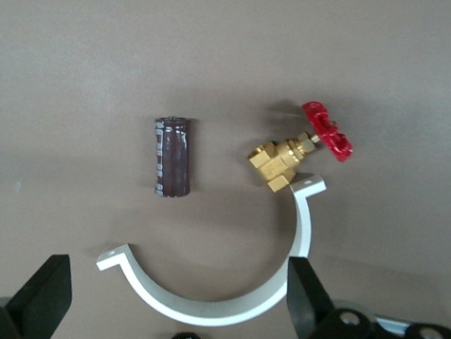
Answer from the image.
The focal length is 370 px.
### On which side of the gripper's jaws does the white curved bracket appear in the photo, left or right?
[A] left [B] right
[B] right

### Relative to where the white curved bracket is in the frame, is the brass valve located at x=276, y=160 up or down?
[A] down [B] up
[B] up

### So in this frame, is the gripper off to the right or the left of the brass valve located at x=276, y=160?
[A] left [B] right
[A] left

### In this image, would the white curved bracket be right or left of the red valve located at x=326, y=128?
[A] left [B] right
[A] left

